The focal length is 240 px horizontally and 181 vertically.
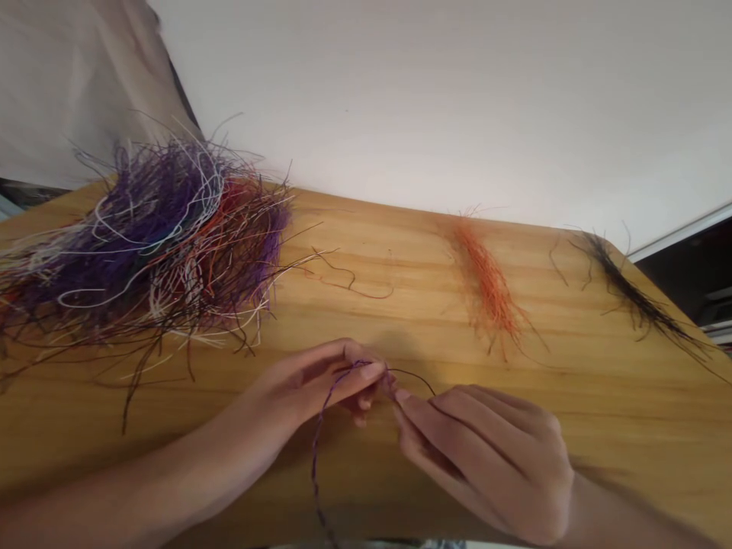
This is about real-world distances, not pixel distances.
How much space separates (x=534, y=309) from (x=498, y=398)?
21.4 centimetres

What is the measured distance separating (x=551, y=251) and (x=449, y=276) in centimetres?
21.0

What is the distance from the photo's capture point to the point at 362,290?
27.8cm

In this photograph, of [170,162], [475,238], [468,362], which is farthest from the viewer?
[475,238]

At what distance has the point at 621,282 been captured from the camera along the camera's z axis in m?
0.328

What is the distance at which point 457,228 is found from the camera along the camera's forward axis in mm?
397

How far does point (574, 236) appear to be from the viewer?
0.408m

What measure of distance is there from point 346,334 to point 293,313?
0.060m

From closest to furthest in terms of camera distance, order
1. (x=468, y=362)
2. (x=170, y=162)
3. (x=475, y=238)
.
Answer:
(x=468, y=362), (x=170, y=162), (x=475, y=238)

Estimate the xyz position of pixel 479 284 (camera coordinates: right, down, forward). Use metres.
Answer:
(0.151, 0.018, 0.305)

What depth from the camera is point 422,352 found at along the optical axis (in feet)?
0.757

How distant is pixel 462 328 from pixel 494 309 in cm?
5.8

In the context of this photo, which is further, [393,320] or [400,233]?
[400,233]

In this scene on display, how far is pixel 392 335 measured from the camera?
0.791ft

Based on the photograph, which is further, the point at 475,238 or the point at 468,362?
the point at 475,238

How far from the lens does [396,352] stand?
228 millimetres

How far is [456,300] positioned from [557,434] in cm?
18.5

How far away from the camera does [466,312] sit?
0.274m

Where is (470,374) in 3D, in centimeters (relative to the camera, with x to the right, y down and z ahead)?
(10.0, 12.6, 22.0)

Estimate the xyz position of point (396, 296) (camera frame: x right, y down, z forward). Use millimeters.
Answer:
(36, 34, 277)

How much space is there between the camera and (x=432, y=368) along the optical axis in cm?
22.0

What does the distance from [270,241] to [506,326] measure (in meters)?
0.301
